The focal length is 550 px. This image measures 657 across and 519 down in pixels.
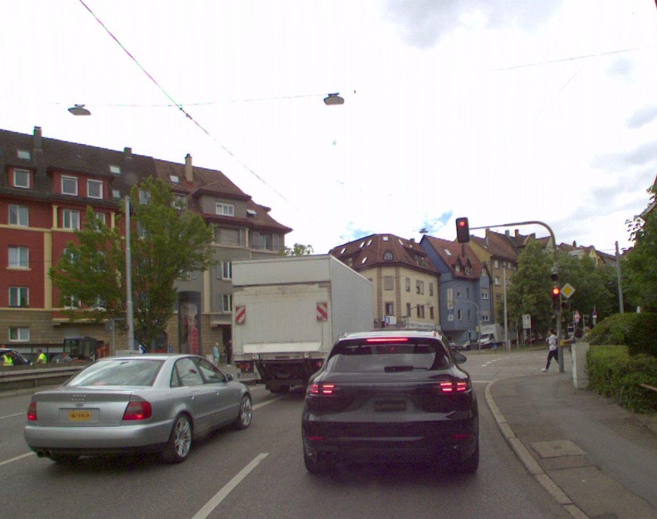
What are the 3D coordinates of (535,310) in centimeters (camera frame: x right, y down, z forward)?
(2396, 588, 6134)

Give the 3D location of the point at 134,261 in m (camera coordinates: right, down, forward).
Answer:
(-10.94, 0.31, 32.96)

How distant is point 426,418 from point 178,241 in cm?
2759

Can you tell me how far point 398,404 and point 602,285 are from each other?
68.5 m

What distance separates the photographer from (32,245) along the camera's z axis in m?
47.8

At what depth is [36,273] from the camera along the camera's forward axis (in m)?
47.5

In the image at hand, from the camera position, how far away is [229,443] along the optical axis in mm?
8079

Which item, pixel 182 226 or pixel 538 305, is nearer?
pixel 182 226

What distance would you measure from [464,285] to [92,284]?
192 ft

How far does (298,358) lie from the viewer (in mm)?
13305

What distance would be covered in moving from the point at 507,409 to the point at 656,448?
13.1 ft

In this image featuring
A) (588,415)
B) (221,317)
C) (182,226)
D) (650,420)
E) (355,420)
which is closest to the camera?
(355,420)

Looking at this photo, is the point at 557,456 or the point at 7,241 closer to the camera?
the point at 557,456

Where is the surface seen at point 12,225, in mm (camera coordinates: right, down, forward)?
(-25242, -2308, 47607)

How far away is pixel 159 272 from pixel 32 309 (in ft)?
74.0

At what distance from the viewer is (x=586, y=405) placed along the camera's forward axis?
31.1 ft

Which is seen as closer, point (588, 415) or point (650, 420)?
point (650, 420)

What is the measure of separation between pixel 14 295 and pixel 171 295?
27.8m

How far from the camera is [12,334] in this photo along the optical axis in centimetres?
4622

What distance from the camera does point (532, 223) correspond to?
2043 centimetres

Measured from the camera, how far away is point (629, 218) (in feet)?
51.7

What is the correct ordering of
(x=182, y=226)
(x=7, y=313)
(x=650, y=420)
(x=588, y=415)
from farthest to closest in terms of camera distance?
(x=7, y=313)
(x=182, y=226)
(x=588, y=415)
(x=650, y=420)

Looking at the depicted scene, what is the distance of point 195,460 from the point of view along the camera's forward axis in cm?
694
